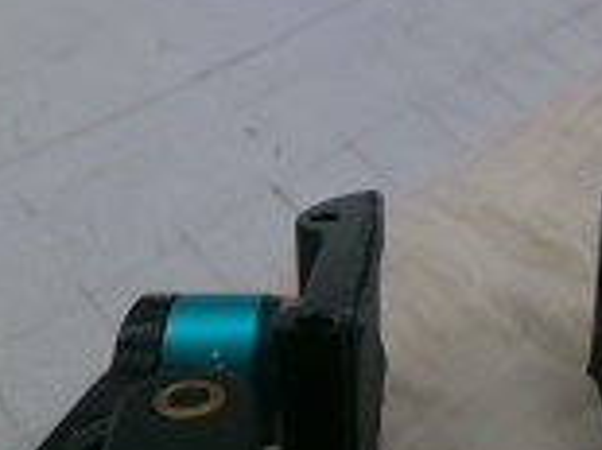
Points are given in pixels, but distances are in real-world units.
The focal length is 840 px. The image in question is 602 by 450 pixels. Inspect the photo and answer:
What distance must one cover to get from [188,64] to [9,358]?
73mm

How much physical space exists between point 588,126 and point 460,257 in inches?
2.22

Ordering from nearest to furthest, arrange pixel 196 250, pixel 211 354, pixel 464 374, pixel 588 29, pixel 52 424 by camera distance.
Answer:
pixel 211 354 < pixel 464 374 < pixel 52 424 < pixel 196 250 < pixel 588 29

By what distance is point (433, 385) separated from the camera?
0.352 ft

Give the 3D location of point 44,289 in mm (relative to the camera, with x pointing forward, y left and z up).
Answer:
(144, 41, -10)

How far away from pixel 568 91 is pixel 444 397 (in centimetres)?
10.5

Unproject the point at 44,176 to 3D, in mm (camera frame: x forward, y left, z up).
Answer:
(158, 45, 9)

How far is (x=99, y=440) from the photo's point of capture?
0.072 m

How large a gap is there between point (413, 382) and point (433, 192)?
0.196 feet

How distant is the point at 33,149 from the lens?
16.2 cm

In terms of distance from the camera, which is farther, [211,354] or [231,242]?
[231,242]

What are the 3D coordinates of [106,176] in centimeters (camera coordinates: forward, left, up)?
(15.9, 3.5, 0.9)

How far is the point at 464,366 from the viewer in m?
0.110

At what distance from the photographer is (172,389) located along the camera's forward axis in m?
0.071

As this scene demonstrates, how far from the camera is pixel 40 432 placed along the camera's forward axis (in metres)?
0.128

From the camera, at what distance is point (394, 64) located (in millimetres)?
186

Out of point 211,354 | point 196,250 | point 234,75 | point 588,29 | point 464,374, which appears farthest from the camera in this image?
point 588,29

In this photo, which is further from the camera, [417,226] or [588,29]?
[588,29]

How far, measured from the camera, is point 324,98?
0.177 metres

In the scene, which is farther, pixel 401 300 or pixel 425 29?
pixel 425 29

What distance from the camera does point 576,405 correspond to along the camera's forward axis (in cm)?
10.1

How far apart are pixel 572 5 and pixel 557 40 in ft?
0.051
